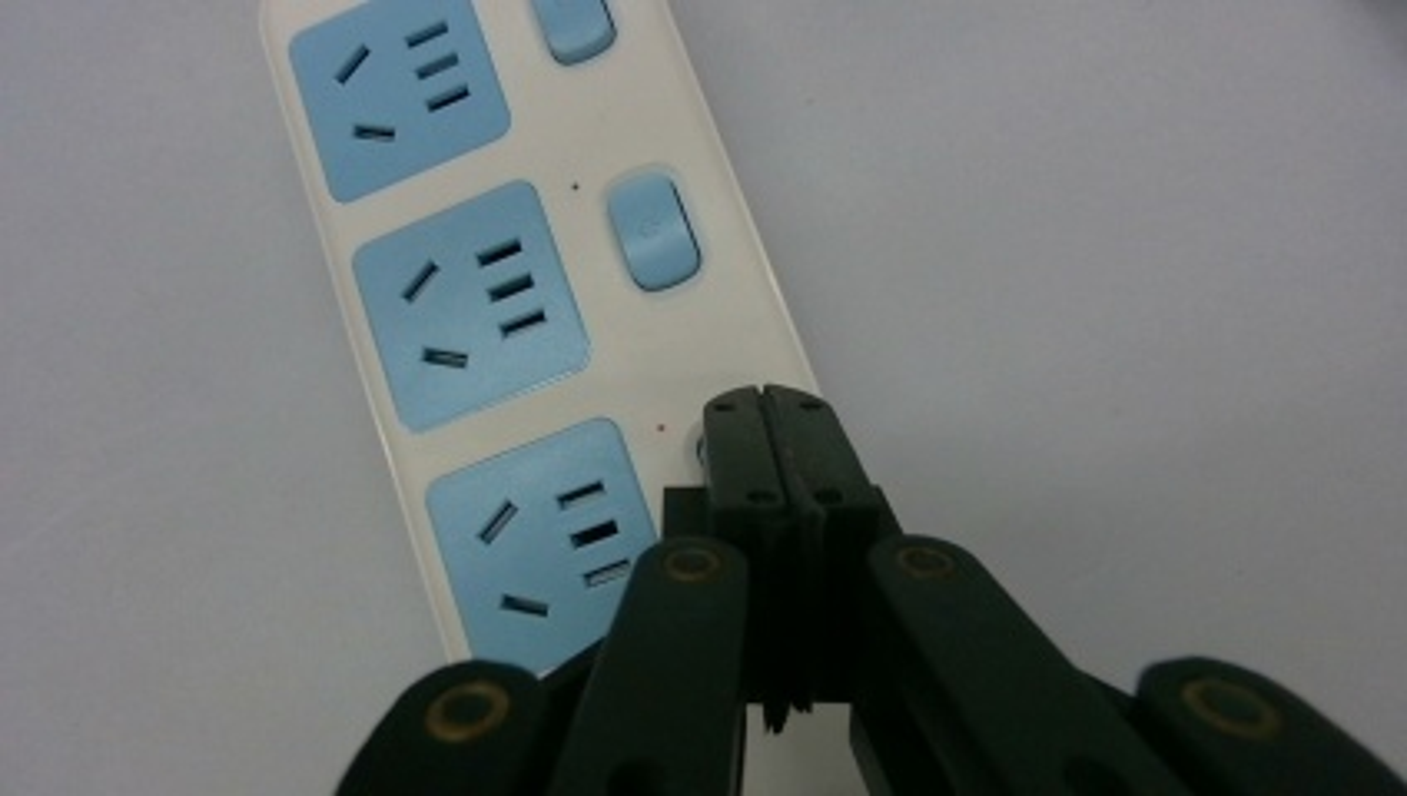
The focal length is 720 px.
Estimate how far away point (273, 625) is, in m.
0.149
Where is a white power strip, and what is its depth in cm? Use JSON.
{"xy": [499, 300], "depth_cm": 12.0}
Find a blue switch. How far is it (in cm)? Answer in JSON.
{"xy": [652, 237], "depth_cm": 11.5}
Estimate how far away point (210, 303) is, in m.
0.158
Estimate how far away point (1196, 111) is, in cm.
13.7
